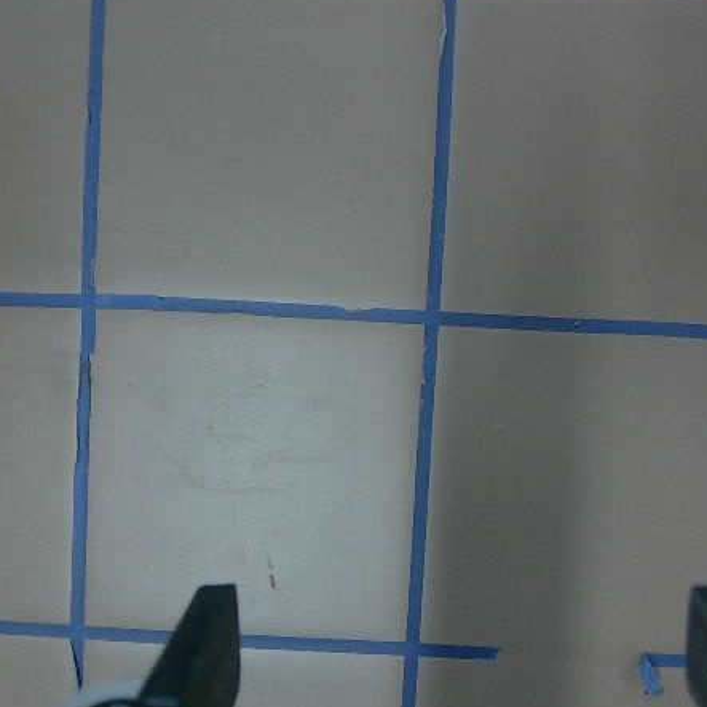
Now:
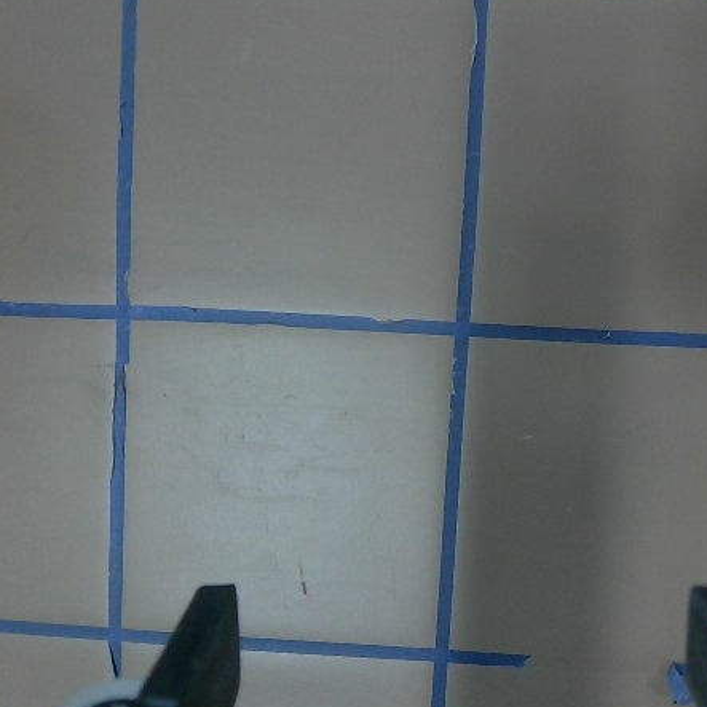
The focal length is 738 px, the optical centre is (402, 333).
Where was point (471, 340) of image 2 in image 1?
[441, 329]
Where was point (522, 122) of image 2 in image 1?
[491, 112]
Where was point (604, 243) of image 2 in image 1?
[572, 232]
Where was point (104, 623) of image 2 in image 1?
[66, 620]
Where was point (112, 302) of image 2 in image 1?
[77, 291]
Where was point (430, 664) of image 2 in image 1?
[400, 658]
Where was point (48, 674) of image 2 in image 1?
[8, 674]
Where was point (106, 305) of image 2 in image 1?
[71, 294]
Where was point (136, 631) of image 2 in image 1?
[99, 628]
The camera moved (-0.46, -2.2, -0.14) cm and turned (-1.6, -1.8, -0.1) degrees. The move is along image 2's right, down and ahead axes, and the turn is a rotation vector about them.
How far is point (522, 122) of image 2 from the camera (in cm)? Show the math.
Match in image 1: (491, 112)
Lens distortion: small
Without the rotation = (491, 112) rotated by (1.6, 1.8, 0.1) degrees = (516, 89)
Shift in y = 89 - 122 = -33 px
Pixels from centre = 89 - 333 = -244 px
Depth = (focal length · move down - pixels from centre · move ahead) / shift = (738 · (-2.2) - (-244) · (-0.14)) / (-33) = (-1623.6 - 34.16) / (-33) = -1657.76 / (-33) = 50.2 cm
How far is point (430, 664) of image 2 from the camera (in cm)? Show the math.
Match in image 1: (400, 658)
Lens distortion: small
Without the rotation = (400, 658) rotated by (1.6, 1.8, 0.1) degrees = (423, 634)
Shift in y = 634 - 664 = -30 px
Pixels from centre = 634 - 333 = 301 px
Depth = (focal length · move down - pixels from centre · move ahead) / shift = (738 · (-2.2) - 301 · (-0.14)) / (-30) = (-1623.6 - (-42.14)) / (-30) = -1581.46 / (-30) = 52.7 cm
